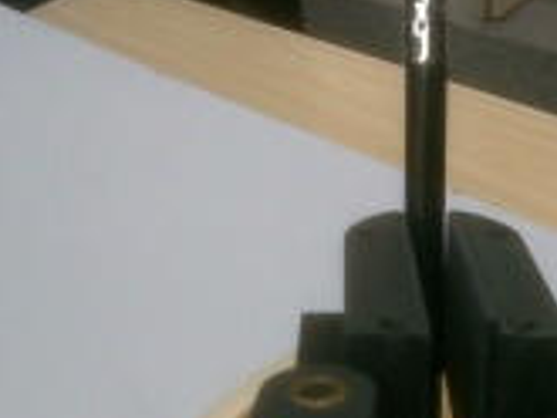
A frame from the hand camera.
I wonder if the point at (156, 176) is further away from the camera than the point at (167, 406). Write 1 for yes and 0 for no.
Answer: 1
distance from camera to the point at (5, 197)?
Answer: 36.4 cm.
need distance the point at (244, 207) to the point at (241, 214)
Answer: 0.4 cm.
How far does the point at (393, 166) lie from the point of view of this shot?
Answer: 33.1 cm.
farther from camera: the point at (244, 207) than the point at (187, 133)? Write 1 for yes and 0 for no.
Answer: 0
